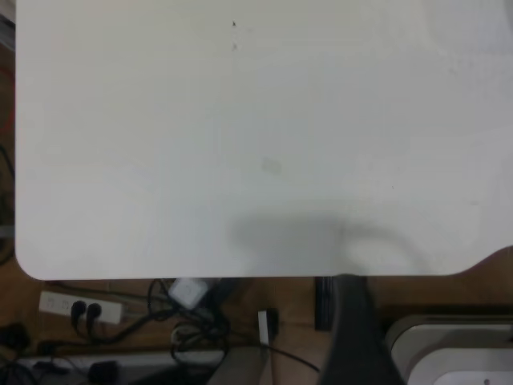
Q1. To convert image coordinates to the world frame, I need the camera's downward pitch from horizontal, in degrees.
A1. 82

